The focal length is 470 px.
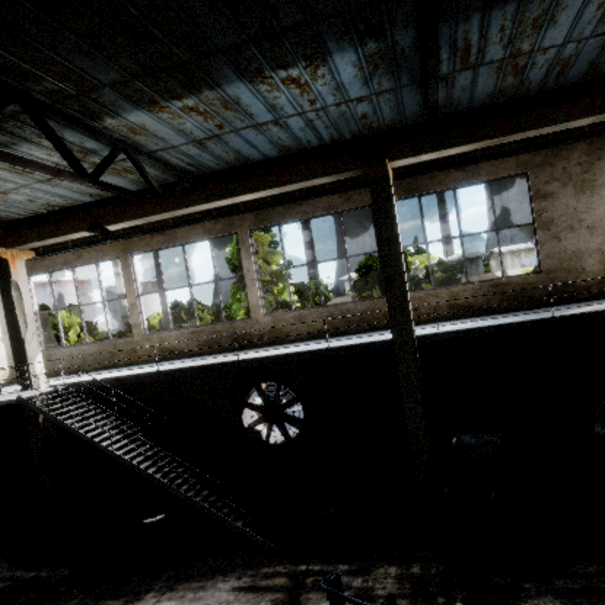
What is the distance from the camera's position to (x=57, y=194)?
14.5 m

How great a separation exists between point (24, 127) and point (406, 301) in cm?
865

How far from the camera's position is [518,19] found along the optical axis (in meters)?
8.47

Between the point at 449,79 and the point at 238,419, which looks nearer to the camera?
the point at 449,79

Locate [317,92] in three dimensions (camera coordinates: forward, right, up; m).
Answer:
(10.23, 0.35, 4.47)

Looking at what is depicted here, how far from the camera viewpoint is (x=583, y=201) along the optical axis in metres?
11.5

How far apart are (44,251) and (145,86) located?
9165mm

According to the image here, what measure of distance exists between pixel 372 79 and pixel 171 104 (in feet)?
13.7

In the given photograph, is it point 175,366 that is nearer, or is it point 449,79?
point 449,79

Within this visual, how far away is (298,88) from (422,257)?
19136mm

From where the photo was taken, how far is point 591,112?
8777 millimetres

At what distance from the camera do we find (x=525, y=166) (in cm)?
1191

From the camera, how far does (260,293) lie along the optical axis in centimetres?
1413

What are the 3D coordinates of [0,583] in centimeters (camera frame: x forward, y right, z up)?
(1063, -678, -637)

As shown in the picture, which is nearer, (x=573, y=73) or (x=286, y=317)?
(x=573, y=73)

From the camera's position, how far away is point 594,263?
37.8 feet

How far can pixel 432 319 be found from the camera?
1268 centimetres

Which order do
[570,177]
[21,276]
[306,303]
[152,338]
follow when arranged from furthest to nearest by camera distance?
1. [306,303]
2. [152,338]
3. [21,276]
4. [570,177]

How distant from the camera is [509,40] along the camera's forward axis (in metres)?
9.11

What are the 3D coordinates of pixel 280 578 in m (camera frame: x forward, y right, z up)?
(8.80, -0.40, -5.34)

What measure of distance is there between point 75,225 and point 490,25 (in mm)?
10211

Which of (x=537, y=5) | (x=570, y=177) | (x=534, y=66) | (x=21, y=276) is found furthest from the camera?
(x=21, y=276)

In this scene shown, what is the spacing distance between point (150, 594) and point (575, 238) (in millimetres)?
12636
